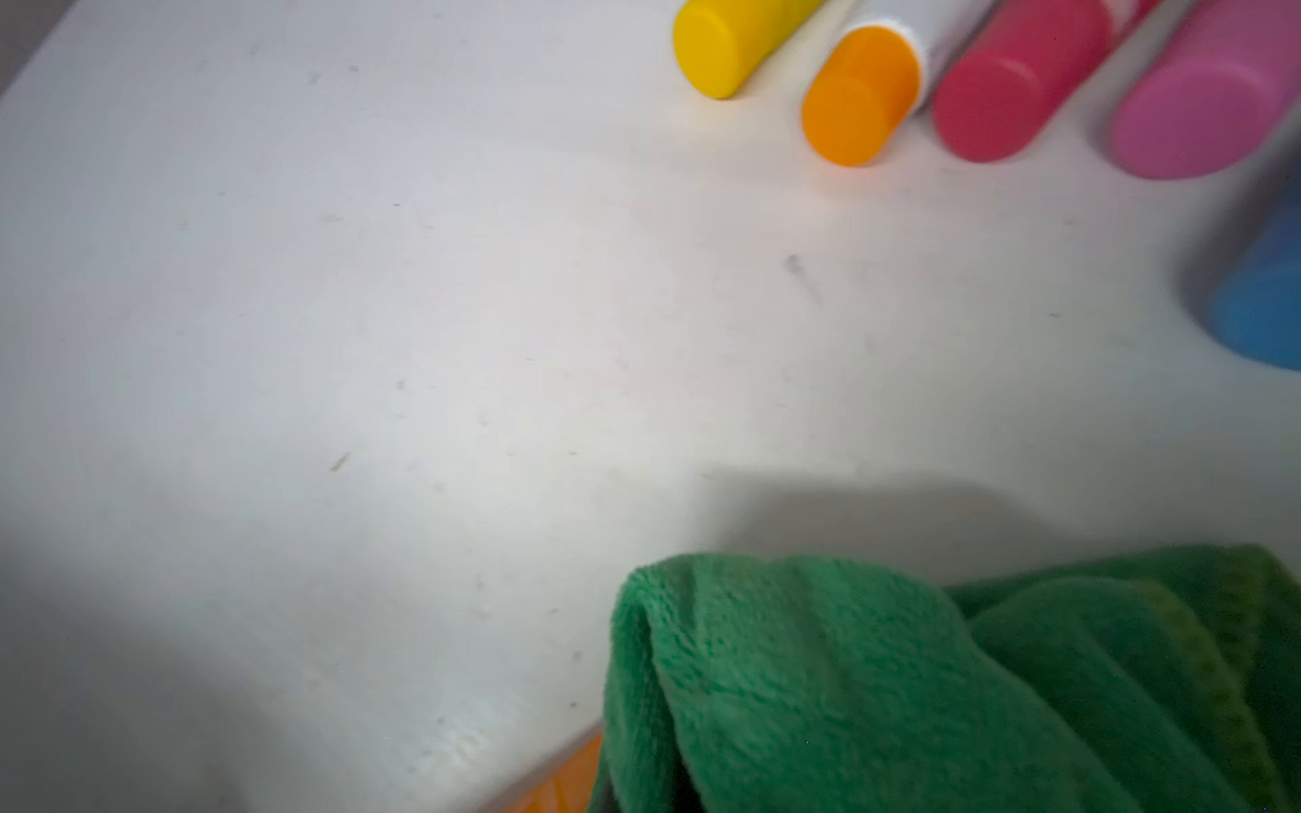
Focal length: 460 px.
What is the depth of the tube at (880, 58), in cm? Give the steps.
Real size ≈ 2.8 cm
Edge pixels: (843, 32), (928, 92)
Apparent size = sqrt((928 - 843)^2 + (92 - 32)^2) = 104 px
Distance = focal length * real size / apparent size = 460 * 2.8 / 104 = 12.4 cm
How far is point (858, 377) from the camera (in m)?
0.12
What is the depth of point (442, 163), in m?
0.17
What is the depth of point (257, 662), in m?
0.14
